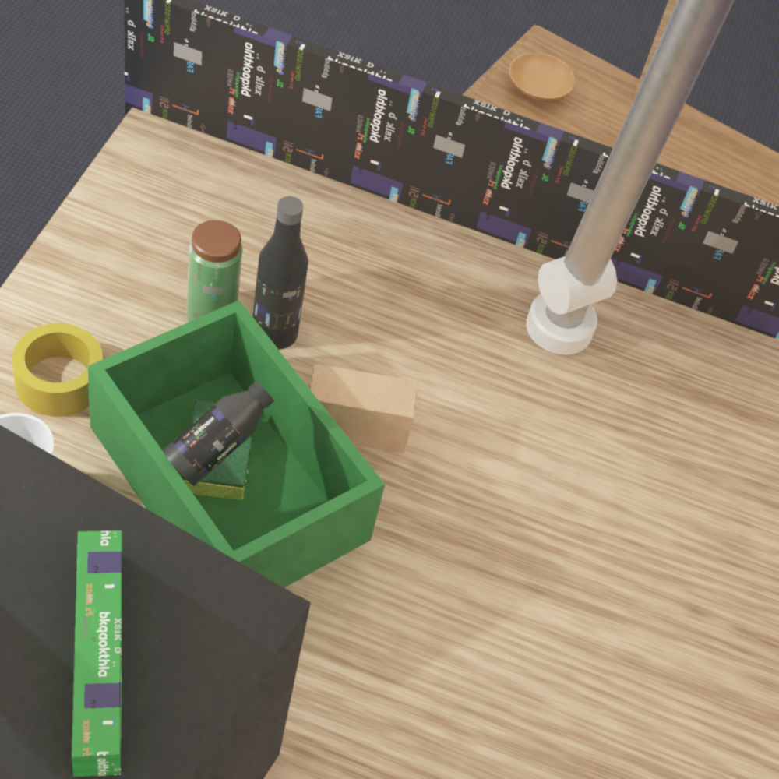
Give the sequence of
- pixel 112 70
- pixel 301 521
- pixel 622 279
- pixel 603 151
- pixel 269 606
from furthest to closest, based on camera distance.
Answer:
pixel 112 70, pixel 622 279, pixel 603 151, pixel 301 521, pixel 269 606

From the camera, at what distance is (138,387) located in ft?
5.452

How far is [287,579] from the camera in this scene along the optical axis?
1585 millimetres

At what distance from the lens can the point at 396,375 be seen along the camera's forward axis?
1.801 metres

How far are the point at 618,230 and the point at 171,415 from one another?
579 mm

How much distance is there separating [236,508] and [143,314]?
0.310 metres

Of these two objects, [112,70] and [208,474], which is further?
[112,70]

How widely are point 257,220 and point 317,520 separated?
0.561m

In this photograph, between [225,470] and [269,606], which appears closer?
[269,606]

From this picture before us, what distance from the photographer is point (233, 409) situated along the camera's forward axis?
60.44 inches

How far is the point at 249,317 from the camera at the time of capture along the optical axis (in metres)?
1.668

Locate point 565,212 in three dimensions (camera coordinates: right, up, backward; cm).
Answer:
(23.4, 23.6, -189.1)

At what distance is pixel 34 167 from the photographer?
315.7 cm

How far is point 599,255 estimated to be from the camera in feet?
5.656

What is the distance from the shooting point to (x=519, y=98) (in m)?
2.893

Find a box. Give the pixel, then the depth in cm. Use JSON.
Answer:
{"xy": [367, 405], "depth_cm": 167.1}

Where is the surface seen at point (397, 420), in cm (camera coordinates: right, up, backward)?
(1.0, -3.6, -167.7)

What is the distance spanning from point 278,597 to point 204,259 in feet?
1.936
